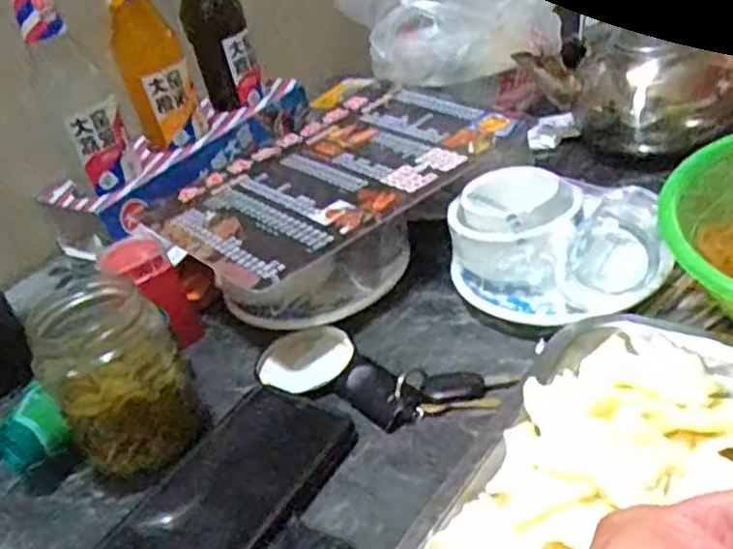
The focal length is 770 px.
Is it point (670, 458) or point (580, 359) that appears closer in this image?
point (670, 458)

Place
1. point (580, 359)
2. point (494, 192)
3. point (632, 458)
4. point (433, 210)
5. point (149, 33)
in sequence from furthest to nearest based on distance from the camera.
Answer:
1. point (149, 33)
2. point (433, 210)
3. point (494, 192)
4. point (580, 359)
5. point (632, 458)

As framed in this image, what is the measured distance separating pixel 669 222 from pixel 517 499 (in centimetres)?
18.9

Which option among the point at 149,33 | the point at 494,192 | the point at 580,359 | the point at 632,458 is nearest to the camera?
the point at 632,458

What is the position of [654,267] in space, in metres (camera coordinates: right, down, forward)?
(0.179, -0.005, 0.478)

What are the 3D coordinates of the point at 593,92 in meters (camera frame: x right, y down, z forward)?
(0.189, -0.152, 0.641)

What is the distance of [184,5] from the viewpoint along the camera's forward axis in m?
0.764

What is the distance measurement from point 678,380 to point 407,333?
0.178 meters

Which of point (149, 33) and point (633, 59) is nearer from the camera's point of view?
point (633, 59)

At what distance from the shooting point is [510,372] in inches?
18.81

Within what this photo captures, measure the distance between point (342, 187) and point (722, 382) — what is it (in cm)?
29.6

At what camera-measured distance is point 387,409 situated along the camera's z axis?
0.462 meters

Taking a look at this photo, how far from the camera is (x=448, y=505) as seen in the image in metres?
0.384

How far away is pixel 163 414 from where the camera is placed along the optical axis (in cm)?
44.1

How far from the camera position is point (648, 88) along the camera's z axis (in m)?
0.629

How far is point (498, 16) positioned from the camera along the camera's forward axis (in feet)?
2.248

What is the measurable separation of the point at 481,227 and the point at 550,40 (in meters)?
0.291

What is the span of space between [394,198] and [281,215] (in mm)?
83

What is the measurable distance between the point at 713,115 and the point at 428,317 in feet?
0.965

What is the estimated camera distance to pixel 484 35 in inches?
26.92

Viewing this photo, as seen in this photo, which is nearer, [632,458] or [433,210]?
[632,458]

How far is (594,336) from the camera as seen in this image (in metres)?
0.458

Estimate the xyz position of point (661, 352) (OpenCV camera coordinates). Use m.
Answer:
(0.170, 0.045, 0.443)
